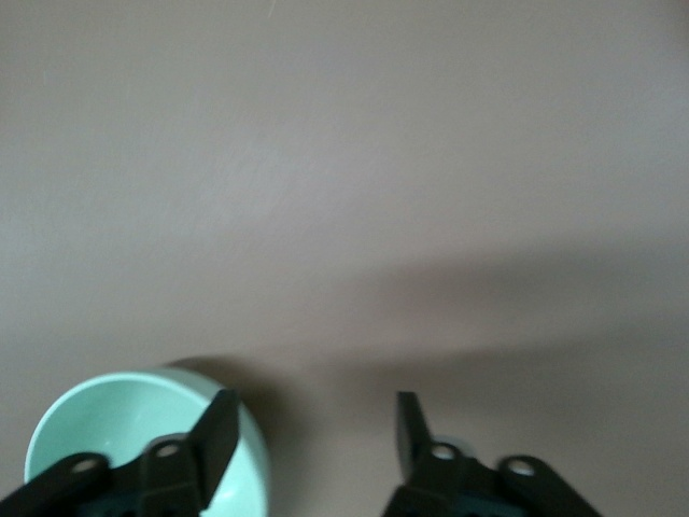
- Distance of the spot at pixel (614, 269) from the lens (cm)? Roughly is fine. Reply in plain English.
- Depth: 23 cm.
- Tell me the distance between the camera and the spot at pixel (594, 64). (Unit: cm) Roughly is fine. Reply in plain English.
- The spot at pixel (594, 64) sits about 23 cm away.
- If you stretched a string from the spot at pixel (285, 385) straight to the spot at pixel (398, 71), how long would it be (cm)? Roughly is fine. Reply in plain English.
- Roughly 20 cm.
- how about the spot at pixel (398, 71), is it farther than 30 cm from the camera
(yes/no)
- no
